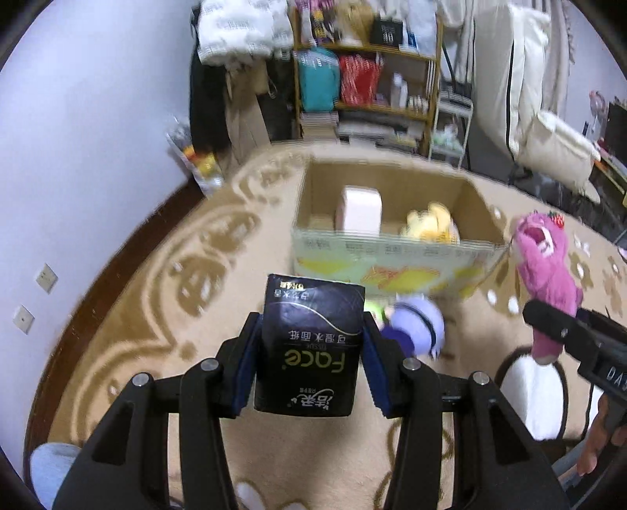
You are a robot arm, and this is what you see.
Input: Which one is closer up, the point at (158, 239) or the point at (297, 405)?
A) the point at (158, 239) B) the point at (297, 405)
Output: B
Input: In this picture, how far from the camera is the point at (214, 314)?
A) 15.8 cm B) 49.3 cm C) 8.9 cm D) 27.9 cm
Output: D
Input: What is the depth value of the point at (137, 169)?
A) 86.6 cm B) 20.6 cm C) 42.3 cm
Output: A
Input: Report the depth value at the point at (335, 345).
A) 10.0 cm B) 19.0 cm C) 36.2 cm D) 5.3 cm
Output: A
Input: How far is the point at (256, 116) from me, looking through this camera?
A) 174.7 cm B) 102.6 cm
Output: B
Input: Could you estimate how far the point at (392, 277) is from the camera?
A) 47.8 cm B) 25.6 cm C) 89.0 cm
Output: B
